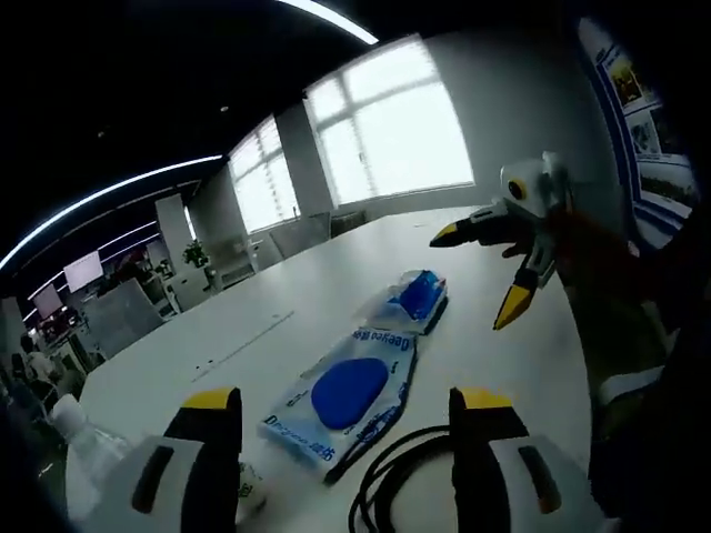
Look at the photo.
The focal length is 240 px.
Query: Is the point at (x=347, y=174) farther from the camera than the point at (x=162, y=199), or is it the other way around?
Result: point at (x=162, y=199)
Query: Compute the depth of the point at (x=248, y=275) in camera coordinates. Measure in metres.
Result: 2.70
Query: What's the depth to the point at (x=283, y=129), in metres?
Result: 2.89
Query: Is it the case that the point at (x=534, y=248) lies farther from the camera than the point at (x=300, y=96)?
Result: No.
